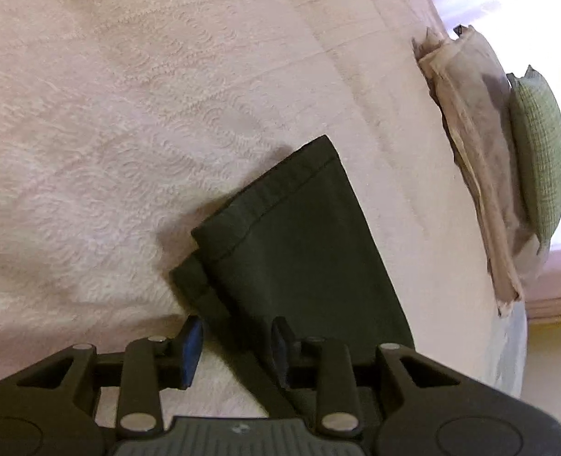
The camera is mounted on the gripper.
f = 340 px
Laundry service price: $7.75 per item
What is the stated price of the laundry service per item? The stated price is $7.75 per item.
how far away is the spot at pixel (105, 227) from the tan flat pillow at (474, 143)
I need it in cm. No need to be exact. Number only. 78
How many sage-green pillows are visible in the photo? One pillow
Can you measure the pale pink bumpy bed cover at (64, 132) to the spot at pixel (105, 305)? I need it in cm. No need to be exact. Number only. 8
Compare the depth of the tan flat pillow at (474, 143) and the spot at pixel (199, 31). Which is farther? tan flat pillow at (474, 143)
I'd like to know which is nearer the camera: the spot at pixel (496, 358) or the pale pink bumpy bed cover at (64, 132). pale pink bumpy bed cover at (64, 132)
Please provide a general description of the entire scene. A dark green piece of folded fabric lies on a pale pinkish-beige bed cover with a textured surface. Black gripper parts extend into view along the bottom edge of the photo. Pillows, including a tan one with a dark decorative trim, are visible toward the upper right.
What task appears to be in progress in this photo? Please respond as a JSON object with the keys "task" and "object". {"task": "folding or handling cloth", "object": "dark green fabric item"}
